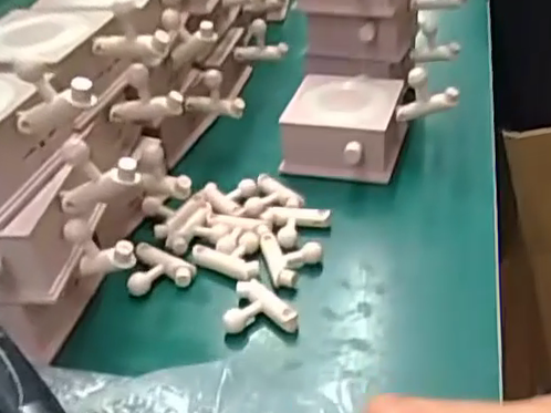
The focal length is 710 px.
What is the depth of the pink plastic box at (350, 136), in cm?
69.4
